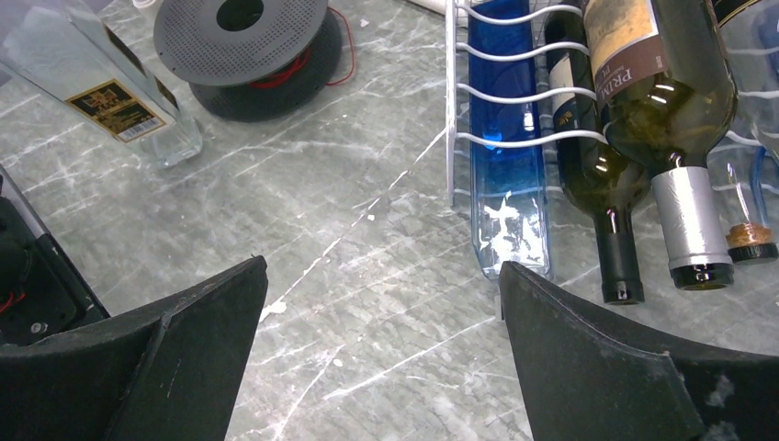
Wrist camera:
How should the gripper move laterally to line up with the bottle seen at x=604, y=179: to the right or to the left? right
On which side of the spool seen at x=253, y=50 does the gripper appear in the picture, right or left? right
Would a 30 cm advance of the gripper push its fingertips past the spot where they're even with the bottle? yes
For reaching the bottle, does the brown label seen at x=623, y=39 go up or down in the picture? down
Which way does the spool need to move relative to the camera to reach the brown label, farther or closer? closer
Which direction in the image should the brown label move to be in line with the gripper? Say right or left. left
